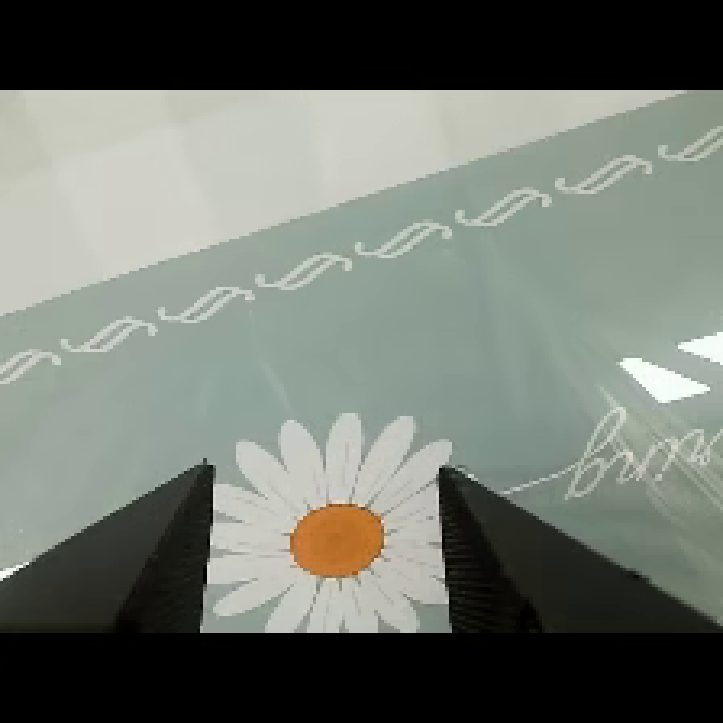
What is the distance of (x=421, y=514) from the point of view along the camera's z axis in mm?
312

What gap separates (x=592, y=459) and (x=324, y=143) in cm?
16.5

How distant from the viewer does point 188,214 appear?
0.248m

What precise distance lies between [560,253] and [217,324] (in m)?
0.121

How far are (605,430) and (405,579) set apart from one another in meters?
0.102

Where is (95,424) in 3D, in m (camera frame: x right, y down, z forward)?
(-0.086, 0.018, 0.277)

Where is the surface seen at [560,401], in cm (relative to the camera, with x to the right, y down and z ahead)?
(8.6, 1.1, 29.7)

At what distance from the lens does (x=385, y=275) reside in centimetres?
26.6

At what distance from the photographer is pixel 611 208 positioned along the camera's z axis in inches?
10.44

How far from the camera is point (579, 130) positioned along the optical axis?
252 mm

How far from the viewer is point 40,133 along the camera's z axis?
232mm

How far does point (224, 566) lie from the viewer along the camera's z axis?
31.2 centimetres

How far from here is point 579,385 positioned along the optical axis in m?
0.295

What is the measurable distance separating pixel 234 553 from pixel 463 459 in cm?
9.8

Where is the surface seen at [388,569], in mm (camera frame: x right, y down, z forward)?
(22, 82, 323)

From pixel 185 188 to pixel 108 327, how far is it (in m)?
0.055

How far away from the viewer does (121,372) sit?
0.270 m

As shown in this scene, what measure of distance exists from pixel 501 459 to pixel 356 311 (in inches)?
3.46
